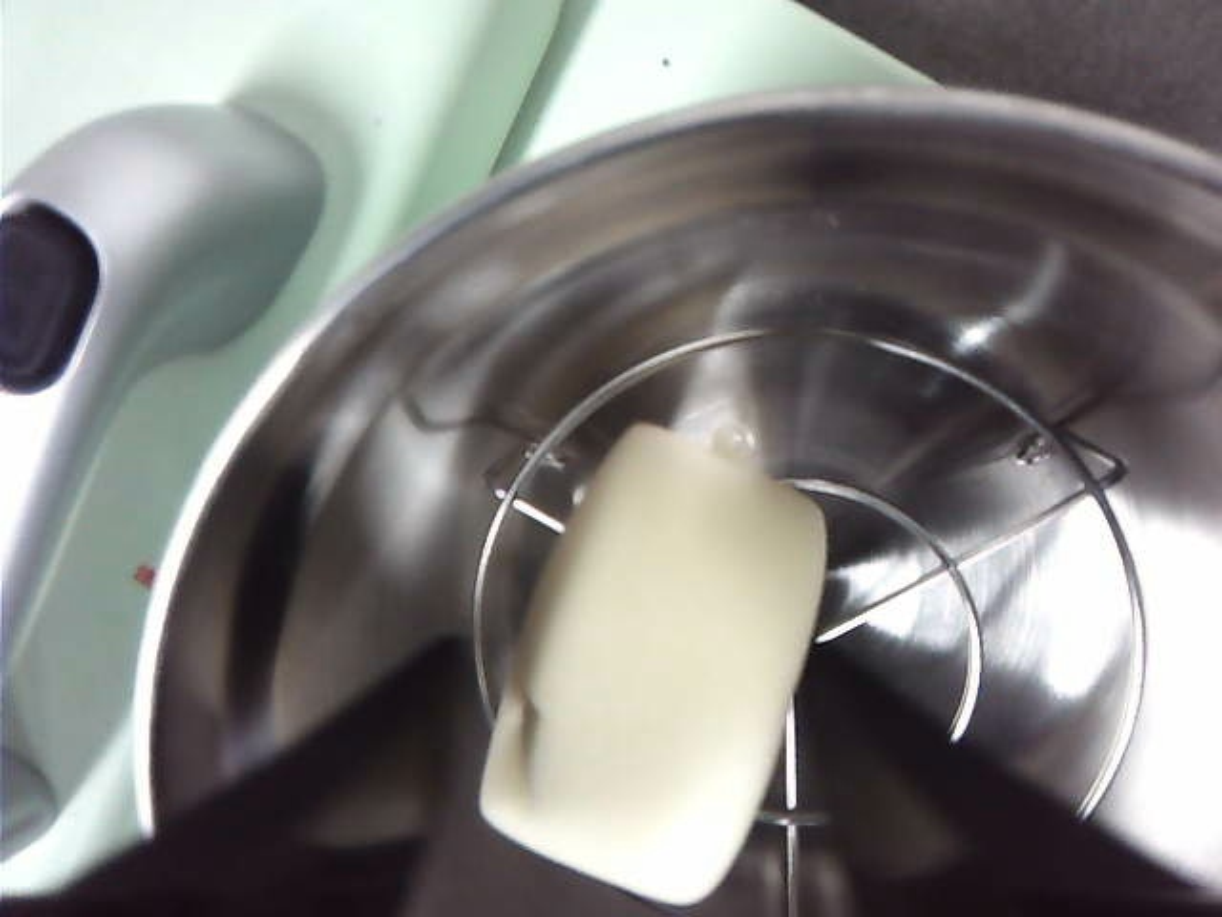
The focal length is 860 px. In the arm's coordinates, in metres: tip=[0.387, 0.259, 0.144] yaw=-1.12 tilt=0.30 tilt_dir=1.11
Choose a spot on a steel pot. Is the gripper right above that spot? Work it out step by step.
Steel pot: at (346, 440)
Where the gripper would land: (633, 662)
Offset right in the picture: about -0.031 m
Offset up in the picture: about 0.034 m
Picture right, in the arm's axes = (cos(yaw), sin(yaw)) = (cos(-1.12), sin(-1.12)) = (0.436, -0.900)
Picture up, in the arm's axes = (-sin(yaw), cos(yaw)) = (0.900, 0.436)
Move = offset right * picture right + offset up * picture up = -0.031 * (0.436, -0.900) + 0.034 * (0.900, 0.436) = (0.017, 0.043) m
Goal = tip + move = (0.387, 0.259) + (0.017, 0.043) = (0.404, 0.302) m
Distance to move = sqrt(0.017^2 + 0.043^2) = 0.046 m
Lined up (within 0.02 m)? 0.046 >= 0.02, so no
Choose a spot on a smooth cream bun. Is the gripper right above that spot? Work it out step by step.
Smooth cream bun: at (659, 652)
Where the gripper would land: (633, 662)
Offset right in the picture: about 0.007 m
Offset up in the picture: about 0.009 m
Picture right, in the arm's axes = (cos(yaw), sin(yaw)) = (cos(-1.12), sin(-1.12)) = (0.436, -0.900)
Picture up, in the arm's axes = (-sin(yaw), cos(yaw)) = (0.900, 0.436)
Move = offset right * picture right + offset up * picture up = 0.007 * (0.436, -0.900) + 0.009 * (0.900, 0.436) = (0.011, -0.002) m
Goal = tip + move = (0.387, 0.259) + (0.011, -0.002) = (0.398, 0.257) m
Distance to move = sqrt(0.011^2 + (-0.002)^2) = 0.011 m
Lined up (within 0.02 m)? 0.011 < 0.02, so yes
